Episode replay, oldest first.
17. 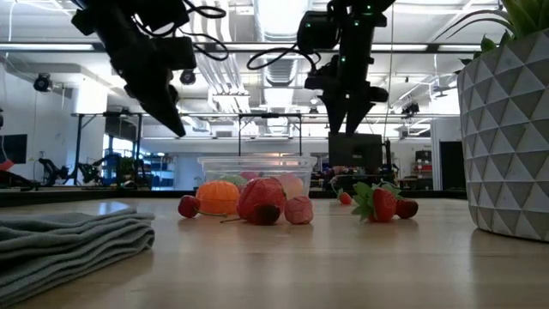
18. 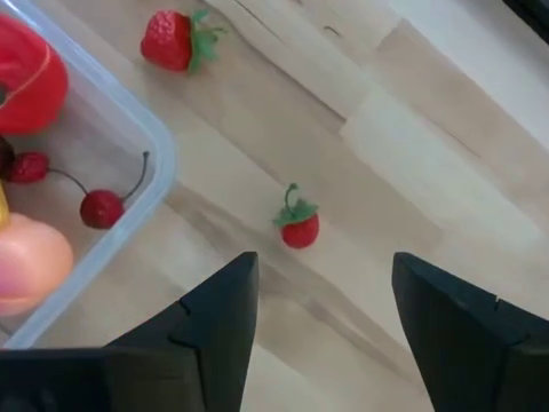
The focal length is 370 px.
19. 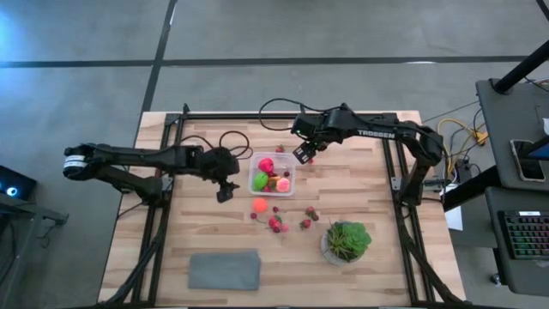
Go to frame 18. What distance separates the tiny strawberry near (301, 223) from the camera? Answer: 22.6 centimeters
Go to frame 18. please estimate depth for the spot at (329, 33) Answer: 23.1 centimeters
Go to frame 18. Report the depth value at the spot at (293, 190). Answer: 23.6 centimeters
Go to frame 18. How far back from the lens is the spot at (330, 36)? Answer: 23.1 centimeters
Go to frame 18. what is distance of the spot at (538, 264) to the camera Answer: 24.2 centimeters
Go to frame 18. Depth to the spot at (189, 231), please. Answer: 23.6 centimeters
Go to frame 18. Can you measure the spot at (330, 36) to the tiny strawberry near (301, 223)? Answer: 11.9 centimeters
